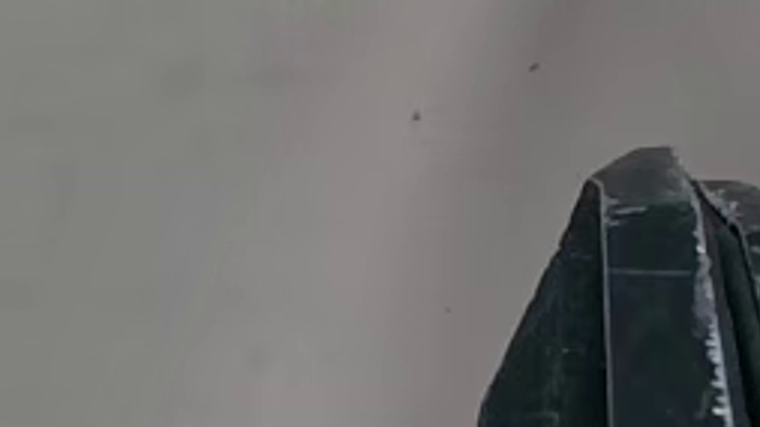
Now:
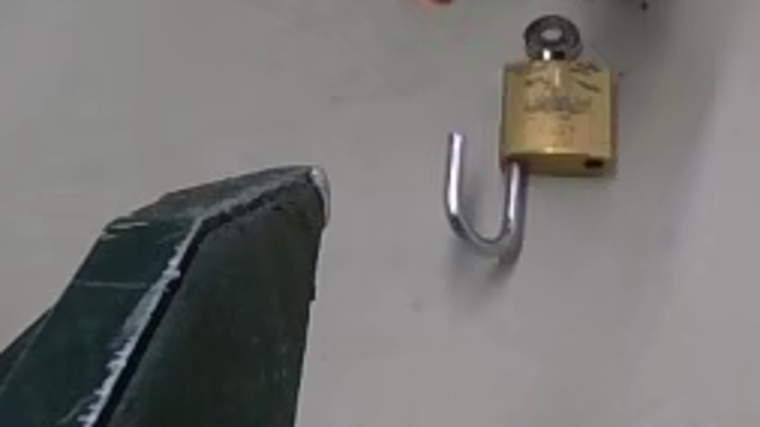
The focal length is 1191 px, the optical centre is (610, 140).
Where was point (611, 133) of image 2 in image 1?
moved
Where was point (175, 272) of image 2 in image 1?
on the gripper
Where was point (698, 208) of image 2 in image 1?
hidden
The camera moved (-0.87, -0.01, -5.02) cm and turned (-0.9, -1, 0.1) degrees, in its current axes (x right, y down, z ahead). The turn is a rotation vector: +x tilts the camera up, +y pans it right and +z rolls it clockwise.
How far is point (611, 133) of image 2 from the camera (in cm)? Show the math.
In image 1: it moved, so can't triangulate
Depth ≈ 22.7 cm
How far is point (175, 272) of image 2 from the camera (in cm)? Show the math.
In image 1: it moves with the camera, so can't triangulate
Depth ≈ 7.2 cm
